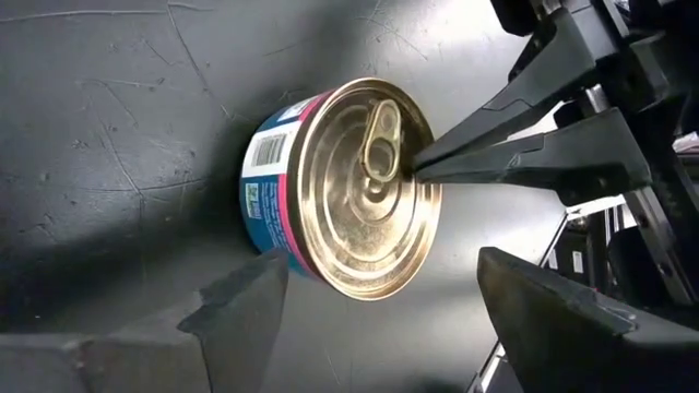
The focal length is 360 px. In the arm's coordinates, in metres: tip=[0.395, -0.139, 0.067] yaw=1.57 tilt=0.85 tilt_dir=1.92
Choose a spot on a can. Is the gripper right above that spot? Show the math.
Can: pixel (339, 206)
Where the gripper would land: (328, 248)
Gap right in the image ≈ 0.008 m
Gap up in the image ≈ 0.014 m
Image right, in the arm's axes = (cos(yaw), sin(yaw)) = (cos(1.57), sin(1.57)) = (0.001, 1.000)
Image up, in the arm's axes = (-sin(yaw), cos(yaw)) = (-1.000, 0.001)
Move = gap right · image right + gap up · image up = 0.008 · (0.001, 1.000) + 0.014 · (-1.000, 0.001) = (-0.014, 0.008) m
Goal = tip + move = (0.395, -0.139) + (-0.014, 0.008) = (0.381, -0.131) m
Distance to move = √((-0.014)² + 0.008²) = 0.016 m
Lined up (within 0.02 m)? 0.016 < 0.02, so yes
